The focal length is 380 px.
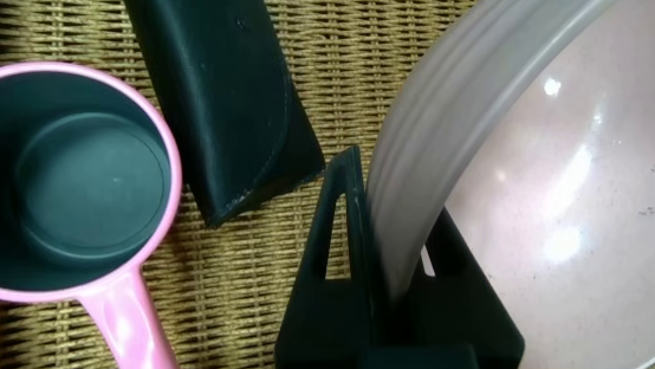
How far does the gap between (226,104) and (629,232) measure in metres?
0.183

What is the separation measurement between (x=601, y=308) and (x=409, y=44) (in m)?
0.182

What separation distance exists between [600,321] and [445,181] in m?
0.136

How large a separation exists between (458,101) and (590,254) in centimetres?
13.0

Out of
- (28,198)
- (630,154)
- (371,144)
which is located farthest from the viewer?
(371,144)

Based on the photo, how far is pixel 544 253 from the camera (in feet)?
0.509

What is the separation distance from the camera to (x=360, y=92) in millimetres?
238

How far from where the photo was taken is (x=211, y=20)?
179 millimetres

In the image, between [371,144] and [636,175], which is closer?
[636,175]

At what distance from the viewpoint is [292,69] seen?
8.94 inches

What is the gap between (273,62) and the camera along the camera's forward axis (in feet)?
0.634

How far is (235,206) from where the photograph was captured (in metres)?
0.176

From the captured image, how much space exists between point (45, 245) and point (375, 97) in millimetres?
194

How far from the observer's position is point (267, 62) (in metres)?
0.191

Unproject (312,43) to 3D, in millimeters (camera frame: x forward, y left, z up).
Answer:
(231, 9, 87)

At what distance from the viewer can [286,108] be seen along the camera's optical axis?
0.636 ft

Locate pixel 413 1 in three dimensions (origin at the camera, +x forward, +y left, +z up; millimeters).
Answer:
(252, -58, 124)

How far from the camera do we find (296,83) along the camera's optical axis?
0.749ft

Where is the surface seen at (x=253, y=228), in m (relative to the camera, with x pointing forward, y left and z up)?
(0.216, 0.041, -0.025)

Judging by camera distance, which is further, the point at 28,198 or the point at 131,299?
the point at 28,198

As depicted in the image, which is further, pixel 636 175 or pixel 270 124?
pixel 270 124

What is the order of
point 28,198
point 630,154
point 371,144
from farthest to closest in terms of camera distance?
point 371,144 → point 28,198 → point 630,154

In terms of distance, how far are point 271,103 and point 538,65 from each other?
0.478 ft
